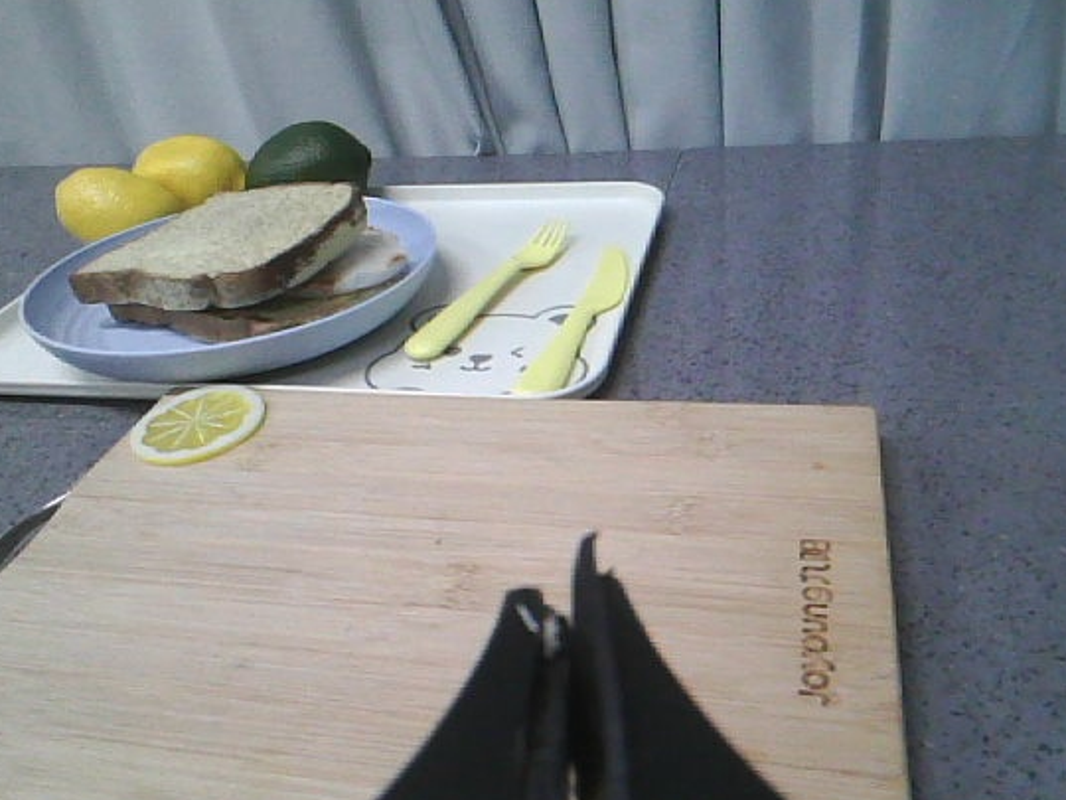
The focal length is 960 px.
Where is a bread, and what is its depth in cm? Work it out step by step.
Position in the image: (241, 247)
Edges: (80, 269), (360, 233)
Apparent size = √((360 - 80)² + (269 - 233)²) = 282 px
Real size ≈ 15.3 cm
Depth = focal length × real size / apparent size = 960 × 15.3 / 282 = 52.1 cm
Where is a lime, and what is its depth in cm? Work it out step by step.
Position in the image: (310, 149)
Edges: (255, 153), (370, 155)
Apparent size = √((370 - 255)² + (155 - 153)²) = 115 px
Real size ≈ 7.5 cm
Depth = focal length × real size / apparent size = 960 × 7.5 / 115 = 62.6 cm
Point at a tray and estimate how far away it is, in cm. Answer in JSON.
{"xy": [482, 222], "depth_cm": 64.7}
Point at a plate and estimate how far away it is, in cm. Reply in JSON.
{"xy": [74, 330], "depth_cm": 52.6}
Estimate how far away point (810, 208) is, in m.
0.615
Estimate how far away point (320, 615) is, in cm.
33.4
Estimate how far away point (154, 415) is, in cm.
45.2
